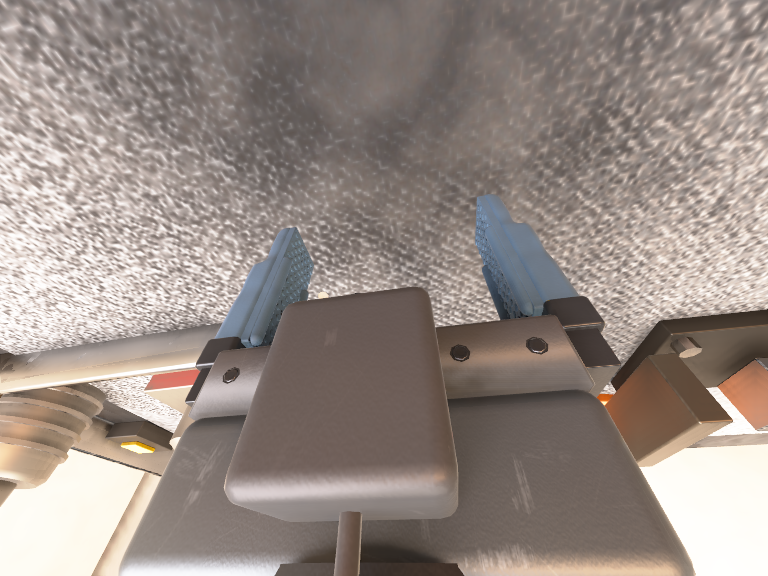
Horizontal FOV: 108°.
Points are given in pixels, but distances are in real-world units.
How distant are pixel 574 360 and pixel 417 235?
0.511 feet

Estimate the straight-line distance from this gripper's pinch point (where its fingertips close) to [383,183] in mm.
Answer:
44

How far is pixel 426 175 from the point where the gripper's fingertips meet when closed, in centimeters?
5.1

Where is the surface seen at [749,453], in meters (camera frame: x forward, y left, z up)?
(1.776, -2.318, -1.050)

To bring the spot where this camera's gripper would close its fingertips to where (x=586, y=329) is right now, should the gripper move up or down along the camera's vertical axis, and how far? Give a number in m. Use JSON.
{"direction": "down", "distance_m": 0.041}

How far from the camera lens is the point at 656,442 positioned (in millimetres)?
258

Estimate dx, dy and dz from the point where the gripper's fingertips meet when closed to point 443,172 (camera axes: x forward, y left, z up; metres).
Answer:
(0.019, -0.035, 0.042)

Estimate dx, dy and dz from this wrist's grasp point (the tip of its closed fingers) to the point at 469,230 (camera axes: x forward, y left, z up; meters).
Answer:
(0.048, -0.060, 0.012)

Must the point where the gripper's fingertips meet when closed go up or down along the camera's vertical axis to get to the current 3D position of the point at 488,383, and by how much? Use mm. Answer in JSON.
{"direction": "down", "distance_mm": 51}

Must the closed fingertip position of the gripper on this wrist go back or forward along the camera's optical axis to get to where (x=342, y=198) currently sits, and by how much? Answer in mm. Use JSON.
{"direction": "forward", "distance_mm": 31}

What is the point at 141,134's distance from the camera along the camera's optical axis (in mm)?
159

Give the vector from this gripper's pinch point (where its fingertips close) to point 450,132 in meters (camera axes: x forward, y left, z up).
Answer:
(0.003, -0.036, 0.058)

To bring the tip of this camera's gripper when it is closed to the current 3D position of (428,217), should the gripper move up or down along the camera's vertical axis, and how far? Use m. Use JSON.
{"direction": "up", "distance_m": 0.019}

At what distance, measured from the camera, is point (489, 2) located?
4.81 inches

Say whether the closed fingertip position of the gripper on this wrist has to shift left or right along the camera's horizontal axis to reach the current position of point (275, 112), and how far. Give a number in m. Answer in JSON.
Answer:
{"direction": "left", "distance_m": 0.061}

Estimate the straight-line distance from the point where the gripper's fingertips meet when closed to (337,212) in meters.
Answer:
0.056

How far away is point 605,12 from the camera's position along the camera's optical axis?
0.408ft

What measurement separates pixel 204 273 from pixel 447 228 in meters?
0.200

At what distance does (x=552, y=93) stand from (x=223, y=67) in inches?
6.57

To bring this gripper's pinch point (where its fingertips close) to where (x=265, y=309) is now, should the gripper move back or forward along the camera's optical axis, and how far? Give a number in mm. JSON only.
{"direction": "back", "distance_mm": 46}
